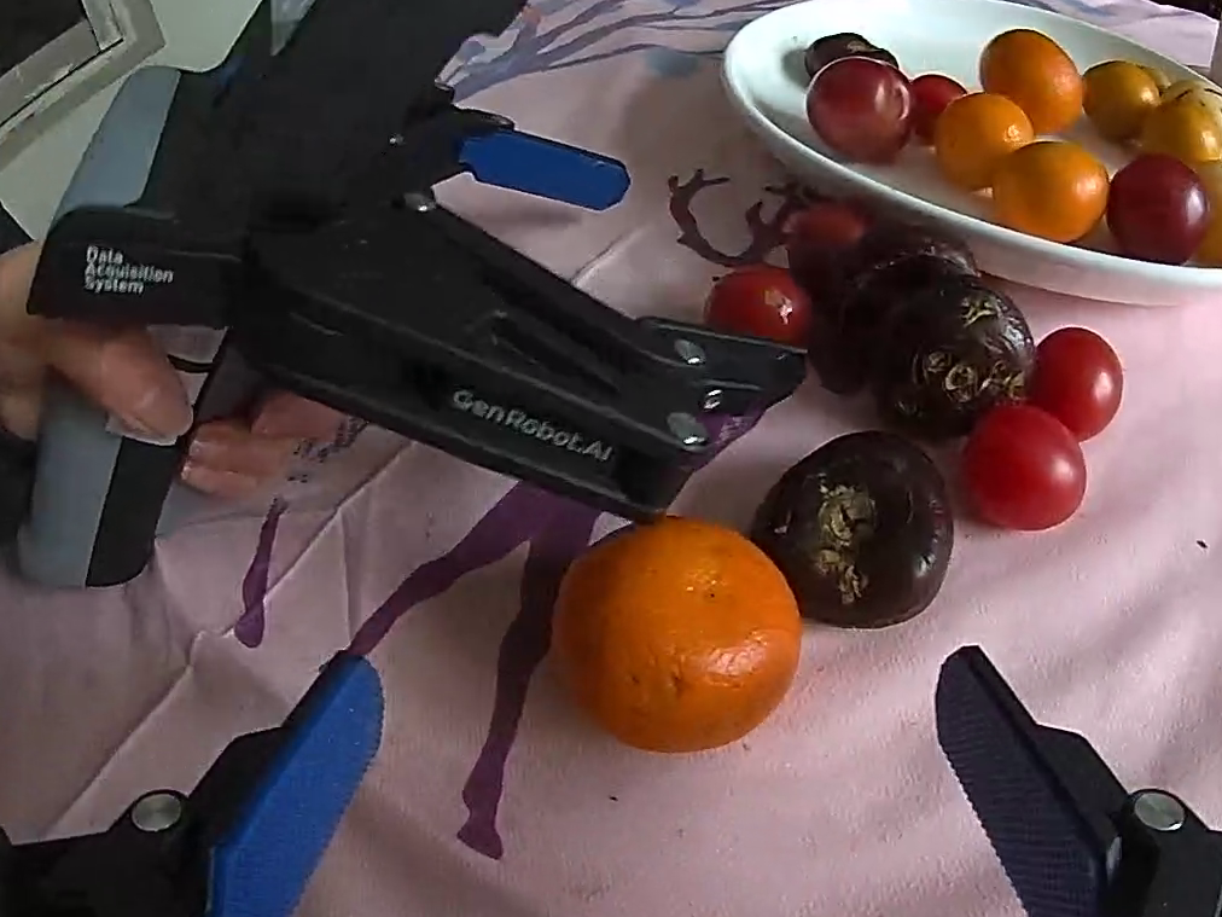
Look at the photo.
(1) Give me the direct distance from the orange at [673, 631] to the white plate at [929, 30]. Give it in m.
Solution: 0.356
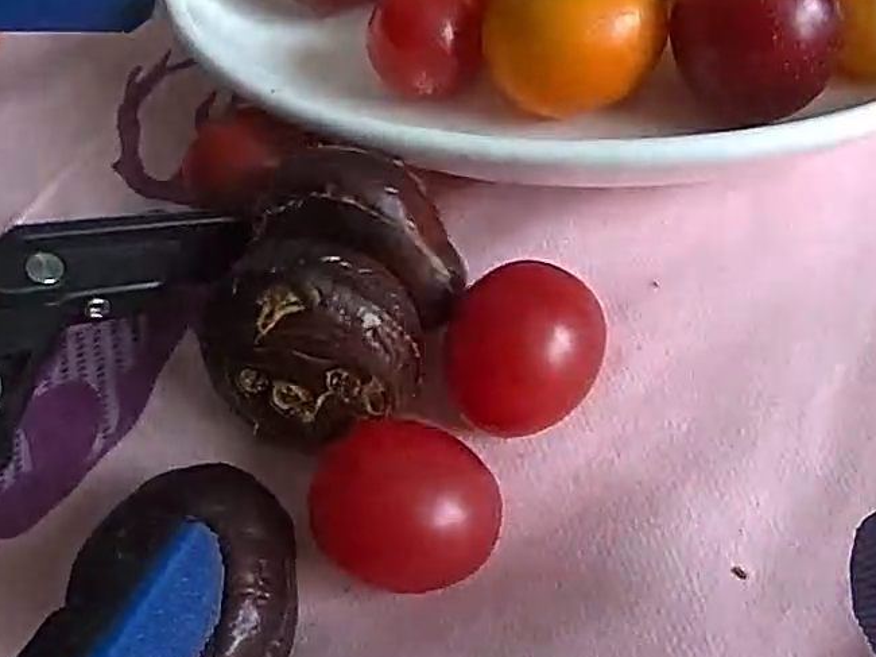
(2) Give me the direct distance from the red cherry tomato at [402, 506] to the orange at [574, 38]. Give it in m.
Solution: 0.102
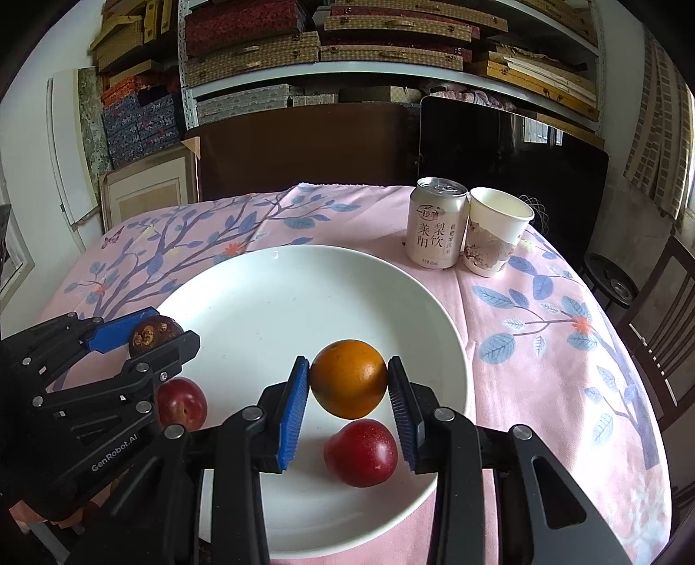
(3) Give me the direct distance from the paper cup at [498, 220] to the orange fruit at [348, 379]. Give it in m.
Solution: 0.213
